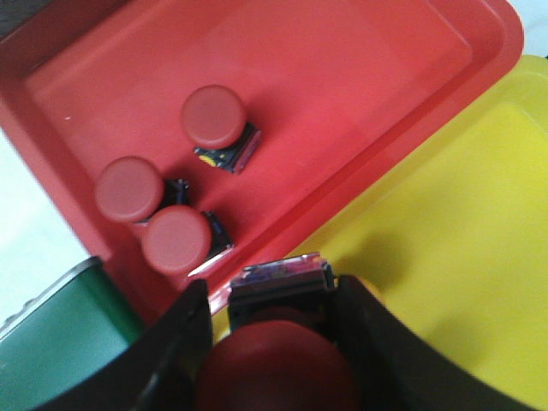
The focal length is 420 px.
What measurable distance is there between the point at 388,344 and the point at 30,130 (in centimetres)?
30.3

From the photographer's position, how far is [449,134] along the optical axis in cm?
30.6

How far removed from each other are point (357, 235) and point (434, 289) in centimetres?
6.4

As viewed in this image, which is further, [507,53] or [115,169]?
[507,53]

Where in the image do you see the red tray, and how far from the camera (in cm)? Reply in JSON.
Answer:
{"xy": [360, 77], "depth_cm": 32.1}

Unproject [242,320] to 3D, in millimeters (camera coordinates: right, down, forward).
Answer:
(-9, 33, 113)

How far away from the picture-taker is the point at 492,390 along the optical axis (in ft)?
0.216

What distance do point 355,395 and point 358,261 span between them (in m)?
0.214

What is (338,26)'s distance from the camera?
329 mm

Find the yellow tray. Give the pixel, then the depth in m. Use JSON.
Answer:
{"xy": [462, 257], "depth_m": 0.296}

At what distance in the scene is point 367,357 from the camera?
0.085m

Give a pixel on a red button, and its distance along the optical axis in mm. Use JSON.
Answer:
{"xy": [272, 370], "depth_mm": 87}

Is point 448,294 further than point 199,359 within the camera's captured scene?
Yes

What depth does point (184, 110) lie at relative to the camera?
9.50 inches

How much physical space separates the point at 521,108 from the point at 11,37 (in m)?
0.374

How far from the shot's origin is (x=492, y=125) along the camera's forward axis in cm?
31.3

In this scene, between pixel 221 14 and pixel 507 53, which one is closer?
pixel 507 53

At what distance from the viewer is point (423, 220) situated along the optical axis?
0.992ft

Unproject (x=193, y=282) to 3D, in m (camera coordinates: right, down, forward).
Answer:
(-0.022, 0.023, 0.112)

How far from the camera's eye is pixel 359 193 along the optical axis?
10.96 inches
